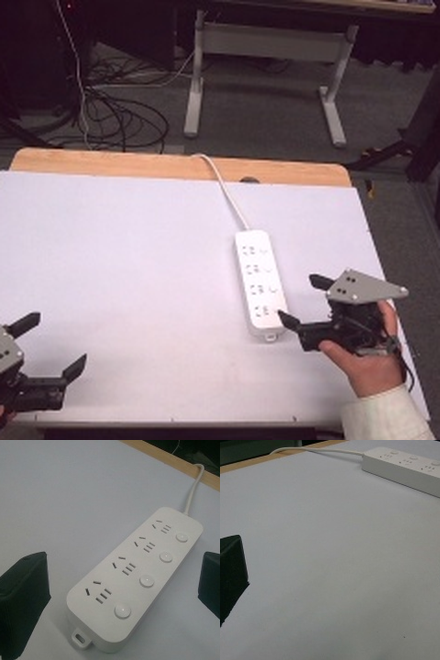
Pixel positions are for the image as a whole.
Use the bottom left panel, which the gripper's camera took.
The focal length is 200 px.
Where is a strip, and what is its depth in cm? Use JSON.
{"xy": [136, 578], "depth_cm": 20.3}
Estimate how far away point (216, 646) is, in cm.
19.7
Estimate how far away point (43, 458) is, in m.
0.41
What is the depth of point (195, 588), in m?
0.24
